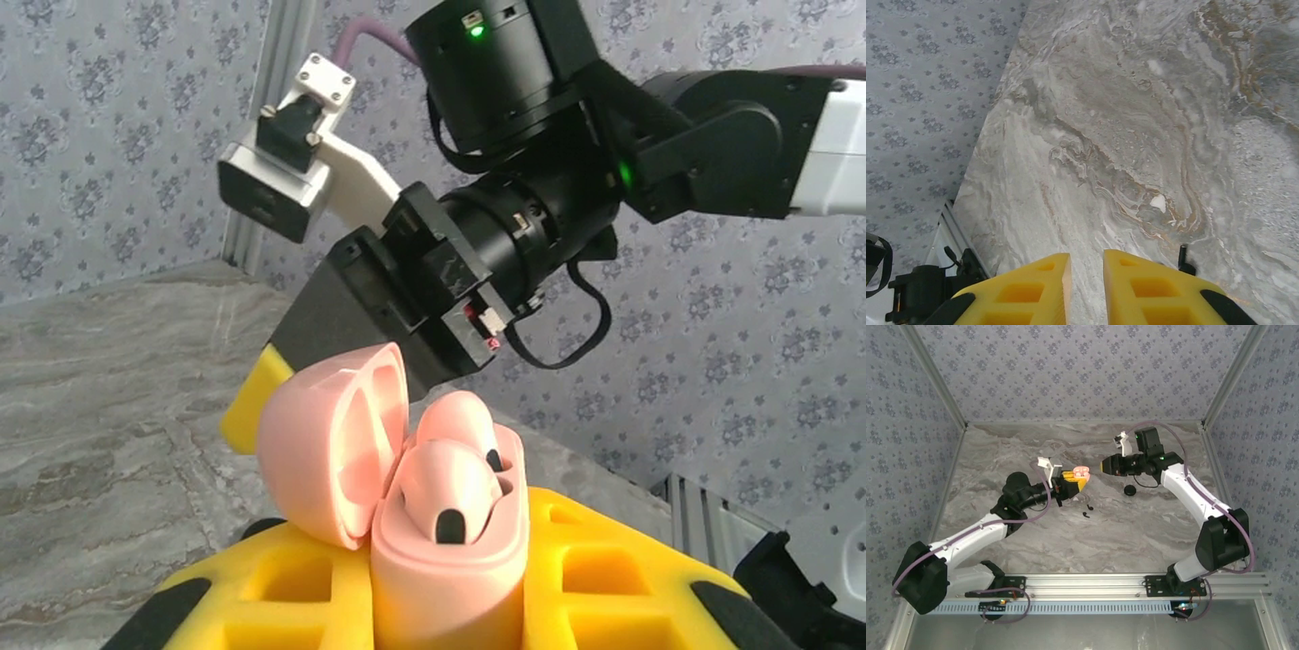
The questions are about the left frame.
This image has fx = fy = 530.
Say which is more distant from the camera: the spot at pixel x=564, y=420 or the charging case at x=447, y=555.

I'd go with the spot at pixel x=564, y=420.

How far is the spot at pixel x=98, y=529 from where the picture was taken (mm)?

368 mm or so.

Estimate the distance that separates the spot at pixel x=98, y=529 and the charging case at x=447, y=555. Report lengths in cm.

The distance is about 40.8 cm.

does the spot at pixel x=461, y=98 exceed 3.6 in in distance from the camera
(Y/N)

Y.

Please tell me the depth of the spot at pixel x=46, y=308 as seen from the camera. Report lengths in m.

0.560 m or so.

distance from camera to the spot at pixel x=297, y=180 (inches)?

Its depth is about 8.2 in.

